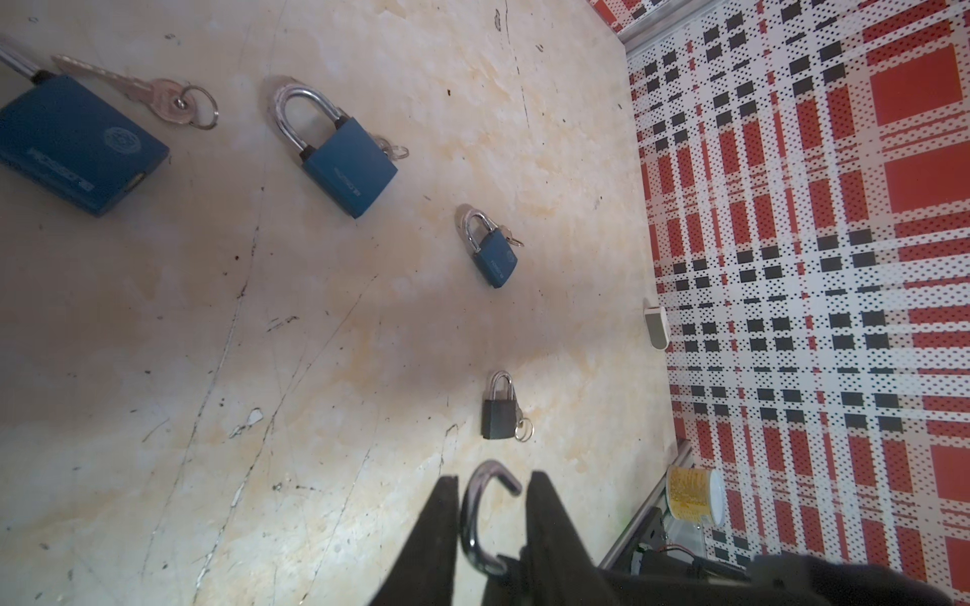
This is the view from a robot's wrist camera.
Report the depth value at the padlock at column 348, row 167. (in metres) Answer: approximately 0.201 m
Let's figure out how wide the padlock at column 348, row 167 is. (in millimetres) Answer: approximately 43 mm
